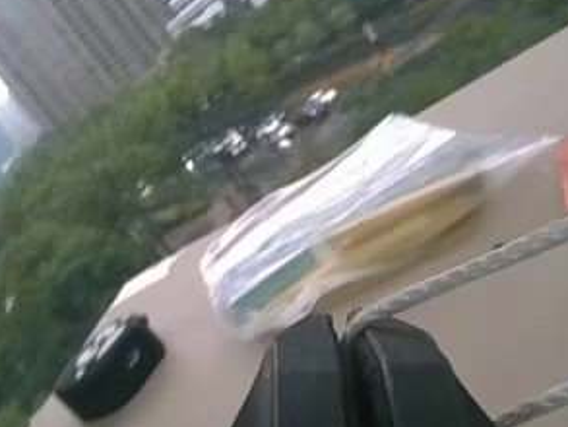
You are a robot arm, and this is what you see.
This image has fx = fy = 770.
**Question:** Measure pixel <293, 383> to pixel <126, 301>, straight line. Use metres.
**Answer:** 0.702

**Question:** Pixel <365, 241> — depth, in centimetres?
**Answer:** 43.1

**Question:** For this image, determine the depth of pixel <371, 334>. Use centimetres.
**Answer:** 8.9

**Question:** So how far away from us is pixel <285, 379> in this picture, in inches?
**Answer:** 3.0

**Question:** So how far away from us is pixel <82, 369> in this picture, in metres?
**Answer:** 0.534

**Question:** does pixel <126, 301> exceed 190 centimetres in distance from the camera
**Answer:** nope

